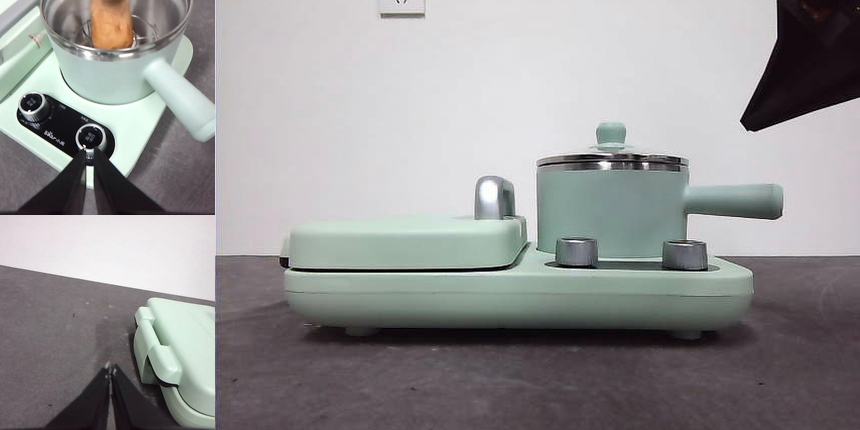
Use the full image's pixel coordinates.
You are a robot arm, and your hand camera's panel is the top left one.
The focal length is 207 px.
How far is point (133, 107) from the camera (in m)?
0.26
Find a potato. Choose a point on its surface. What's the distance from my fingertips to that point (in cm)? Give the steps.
Where the fingertips would meet: at (90, 155), depth ≈ 12.3 cm
Potato: at (110, 25), depth ≈ 22.7 cm
Ahead = object depth − fingertip depth = 22.7 − 12.3 = 10.4 cm
Right of the fingertips ≈ 2.3 cm
Down from the fingertips ≈ -11.7 cm
Total distance = √(ahead² + right² + down²) = √(10.4² + 2.3² + (-11.7)²) = 15.8 cm
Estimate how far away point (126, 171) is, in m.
0.22
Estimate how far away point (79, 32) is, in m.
0.29
